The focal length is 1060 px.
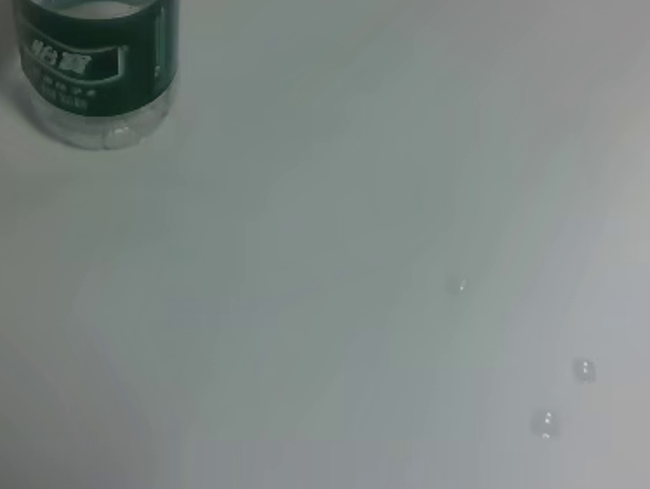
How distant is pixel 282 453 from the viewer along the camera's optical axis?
1.129 feet

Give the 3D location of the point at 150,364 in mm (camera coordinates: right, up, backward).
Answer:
(-58, -40, -354)

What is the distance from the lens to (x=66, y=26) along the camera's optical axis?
13.37 inches

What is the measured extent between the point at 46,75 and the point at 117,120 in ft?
0.104

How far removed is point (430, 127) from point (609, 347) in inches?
4.35

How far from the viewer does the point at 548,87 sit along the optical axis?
0.450 metres

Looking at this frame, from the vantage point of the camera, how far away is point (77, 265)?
14.54 inches

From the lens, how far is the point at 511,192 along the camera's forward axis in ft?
1.368

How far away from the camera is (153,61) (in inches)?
14.45

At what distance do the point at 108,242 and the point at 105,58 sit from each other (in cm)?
6.7

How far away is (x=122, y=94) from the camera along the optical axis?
0.370 metres

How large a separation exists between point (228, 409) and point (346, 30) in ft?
0.600

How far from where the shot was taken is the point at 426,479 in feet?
1.138

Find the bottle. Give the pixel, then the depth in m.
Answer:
(91, 16), 0.337 m

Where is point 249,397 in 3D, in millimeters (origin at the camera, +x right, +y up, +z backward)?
(-25, -51, -353)
